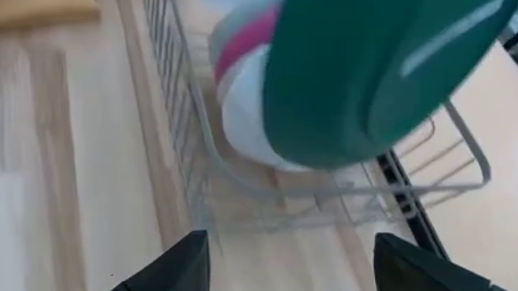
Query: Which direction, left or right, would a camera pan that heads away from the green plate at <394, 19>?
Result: left
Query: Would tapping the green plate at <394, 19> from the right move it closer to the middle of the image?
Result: yes
